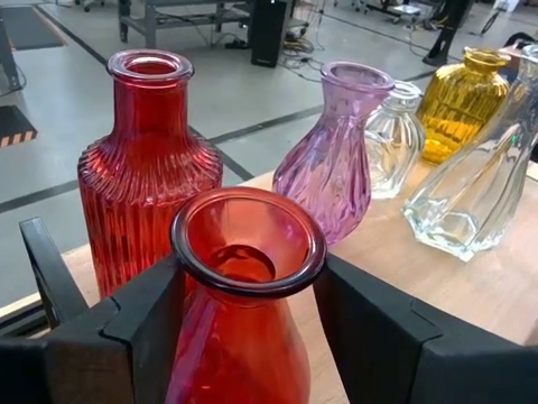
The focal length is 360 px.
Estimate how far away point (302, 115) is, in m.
2.658
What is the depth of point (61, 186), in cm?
176.9
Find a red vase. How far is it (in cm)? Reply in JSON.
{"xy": [150, 164], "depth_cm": 13.3}
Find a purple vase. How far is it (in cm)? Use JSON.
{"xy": [323, 170], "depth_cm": 20.0}
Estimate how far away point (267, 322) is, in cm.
9.8
